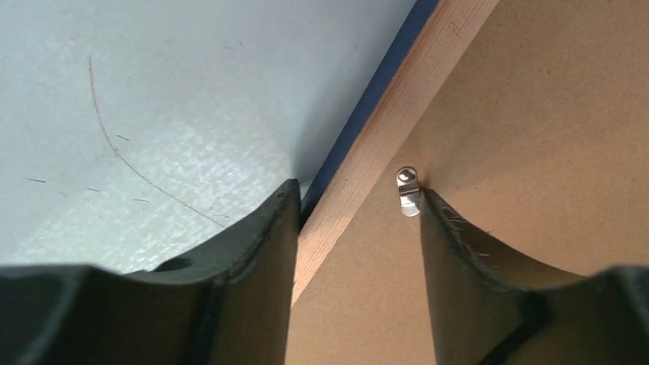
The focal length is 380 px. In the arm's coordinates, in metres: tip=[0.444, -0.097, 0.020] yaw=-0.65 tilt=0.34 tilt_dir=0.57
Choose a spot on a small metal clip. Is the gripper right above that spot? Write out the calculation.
Small metal clip: at (408, 185)
Spot straight below the gripper: (364, 191)
Gap right in the image ≈ 0.017 m
Gap up in the image ≈ 0.004 m
Image right, in the arm's axes = (cos(yaw), sin(yaw)) = (cos(-0.65), sin(-0.65)) = (0.796, -0.605)
Image up, in the arm's axes = (-sin(yaw), cos(yaw)) = (0.605, 0.796)
Move = gap right · image right + gap up · image up = 0.017 · (0.796, -0.605) + 0.004 · (0.605, 0.796) = (0.016, -0.007) m
Goal = tip + move = (0.444, -0.097) + (0.016, -0.007) = (0.460, -0.104) m
Distance to move = √(0.016² + (-0.007)²) = 0.017 m
Lined up (within 0.02 m)? 0.017 < 0.02, so yes
